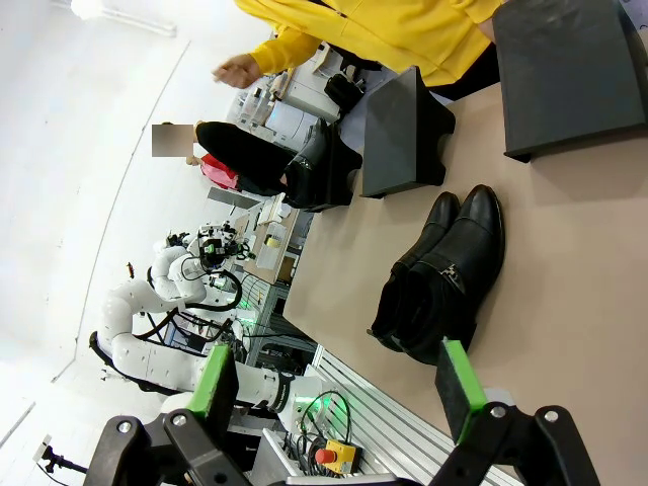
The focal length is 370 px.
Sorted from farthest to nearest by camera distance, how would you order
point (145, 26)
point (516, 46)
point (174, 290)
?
point (145, 26) > point (174, 290) > point (516, 46)

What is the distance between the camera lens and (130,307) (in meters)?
0.972

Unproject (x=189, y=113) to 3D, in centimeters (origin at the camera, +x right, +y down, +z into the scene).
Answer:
(-189.9, -191.6, 467.9)

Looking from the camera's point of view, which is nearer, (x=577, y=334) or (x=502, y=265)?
(x=577, y=334)

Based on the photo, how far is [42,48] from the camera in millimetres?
3460

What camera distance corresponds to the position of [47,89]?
3623 mm

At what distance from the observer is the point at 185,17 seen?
13.892 ft

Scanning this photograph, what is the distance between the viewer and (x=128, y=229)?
4.548 meters

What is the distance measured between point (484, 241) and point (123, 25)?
565.4 centimetres

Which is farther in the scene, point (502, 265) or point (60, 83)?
point (60, 83)

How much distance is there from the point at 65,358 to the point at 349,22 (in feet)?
17.821

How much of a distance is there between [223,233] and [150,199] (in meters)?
3.989

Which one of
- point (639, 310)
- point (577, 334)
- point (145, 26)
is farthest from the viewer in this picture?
point (145, 26)

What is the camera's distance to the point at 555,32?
0.338 metres

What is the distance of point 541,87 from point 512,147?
0.296 feet

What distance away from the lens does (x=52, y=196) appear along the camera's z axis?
12.778 ft

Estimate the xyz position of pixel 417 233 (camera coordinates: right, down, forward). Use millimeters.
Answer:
(177, -32, 687)

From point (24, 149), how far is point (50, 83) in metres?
0.968

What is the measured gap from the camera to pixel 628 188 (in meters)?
0.305

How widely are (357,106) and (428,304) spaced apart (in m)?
3.828

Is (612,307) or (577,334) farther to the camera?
(577,334)

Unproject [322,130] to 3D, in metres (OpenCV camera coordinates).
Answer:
(-0.007, -0.350, 1.032)

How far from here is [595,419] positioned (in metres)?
0.266
